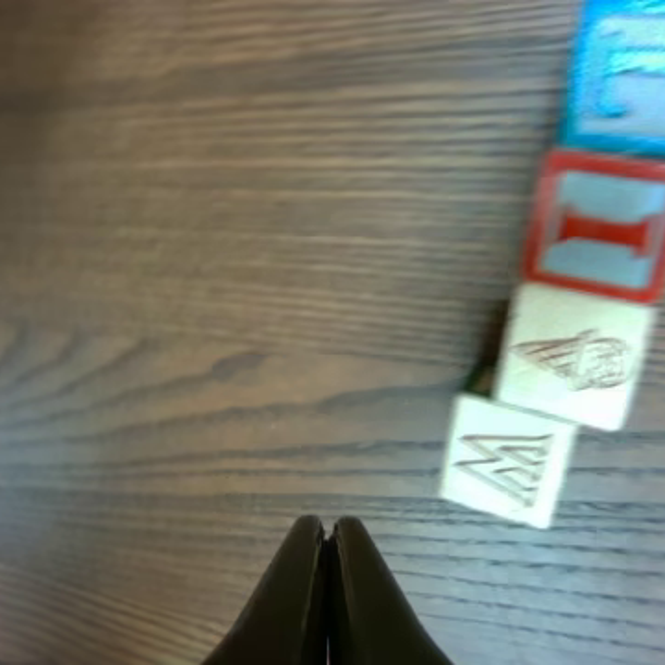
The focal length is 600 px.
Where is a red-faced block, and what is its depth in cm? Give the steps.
Position in the image: (612, 200)
Endpoints: (593, 293), (621, 157)
Apparent size = √((621 - 593)² + (293 - 157)²) = 139 px
Real size ≈ 2.9 cm
Distance = focal length × real size / apparent size = 600 × 2.9 / 139 = 12.5 cm
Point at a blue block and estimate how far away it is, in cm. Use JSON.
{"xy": [656, 58], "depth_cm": 11.8}
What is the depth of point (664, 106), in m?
0.12
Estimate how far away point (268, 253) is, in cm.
19.5
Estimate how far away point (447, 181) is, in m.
0.17
